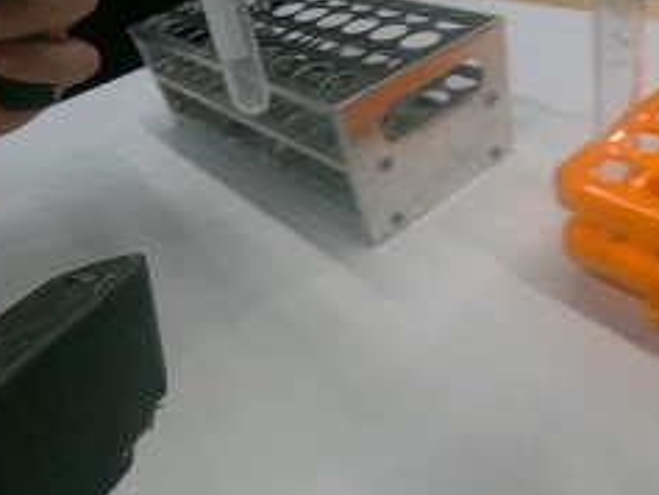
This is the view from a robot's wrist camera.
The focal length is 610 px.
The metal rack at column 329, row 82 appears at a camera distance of 27.3 cm.
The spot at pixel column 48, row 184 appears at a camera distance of 44.2 cm.
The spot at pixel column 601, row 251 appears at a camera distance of 21.7 cm.
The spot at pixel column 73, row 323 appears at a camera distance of 7.5 cm.
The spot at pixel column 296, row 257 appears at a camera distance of 30.4 cm.
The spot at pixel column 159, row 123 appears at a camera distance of 47.5 cm.
